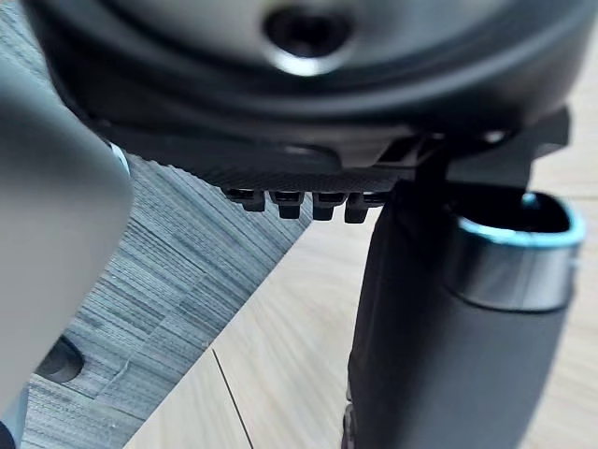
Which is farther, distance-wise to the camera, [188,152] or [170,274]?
[170,274]

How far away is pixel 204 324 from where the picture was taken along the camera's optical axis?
2.080 ft

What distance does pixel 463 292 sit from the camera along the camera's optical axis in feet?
0.143

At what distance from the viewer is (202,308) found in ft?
2.053

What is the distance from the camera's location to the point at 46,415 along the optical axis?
0.518m

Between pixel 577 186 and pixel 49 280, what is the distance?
422 mm

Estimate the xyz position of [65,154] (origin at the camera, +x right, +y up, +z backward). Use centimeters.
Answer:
(-8.3, 2.9, -9.5)

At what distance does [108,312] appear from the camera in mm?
542

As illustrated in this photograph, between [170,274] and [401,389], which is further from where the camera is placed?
[170,274]

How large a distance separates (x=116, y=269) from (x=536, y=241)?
2.103ft

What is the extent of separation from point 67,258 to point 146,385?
0.635 m

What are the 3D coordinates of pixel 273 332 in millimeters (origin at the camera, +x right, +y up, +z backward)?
(-77, -200, -596)

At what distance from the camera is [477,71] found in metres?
0.042

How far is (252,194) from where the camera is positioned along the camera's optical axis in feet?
0.409

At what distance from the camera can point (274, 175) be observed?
0.071 meters

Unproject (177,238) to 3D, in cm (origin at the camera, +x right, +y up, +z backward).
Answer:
(-27.3, 0.0, -57.9)

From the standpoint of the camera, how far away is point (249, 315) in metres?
0.647

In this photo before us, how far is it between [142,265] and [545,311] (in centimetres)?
63.3

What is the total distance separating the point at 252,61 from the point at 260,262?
25.42 inches

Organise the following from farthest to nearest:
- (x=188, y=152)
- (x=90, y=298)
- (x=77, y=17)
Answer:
(x=90, y=298) → (x=188, y=152) → (x=77, y=17)

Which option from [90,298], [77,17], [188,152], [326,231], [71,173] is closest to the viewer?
[77,17]

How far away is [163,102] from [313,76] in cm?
2.7

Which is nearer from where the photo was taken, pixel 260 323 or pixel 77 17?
pixel 77 17
